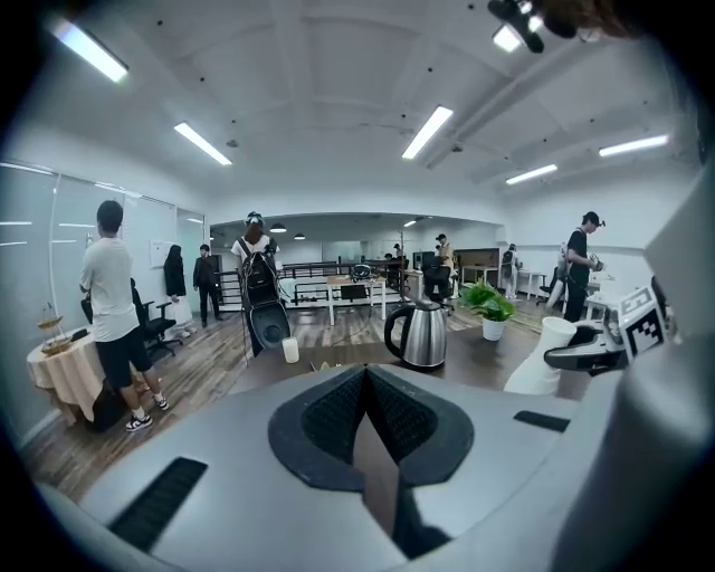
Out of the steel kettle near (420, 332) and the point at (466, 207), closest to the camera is the steel kettle near (420, 332).
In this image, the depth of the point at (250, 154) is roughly 259 cm.
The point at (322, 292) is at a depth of 382 cm.
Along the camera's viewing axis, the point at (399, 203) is 356 cm out.
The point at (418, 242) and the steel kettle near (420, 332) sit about 482 cm from each other.
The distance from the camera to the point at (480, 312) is 64 cm.
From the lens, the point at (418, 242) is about 485 cm away.
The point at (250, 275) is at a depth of 129 cm.
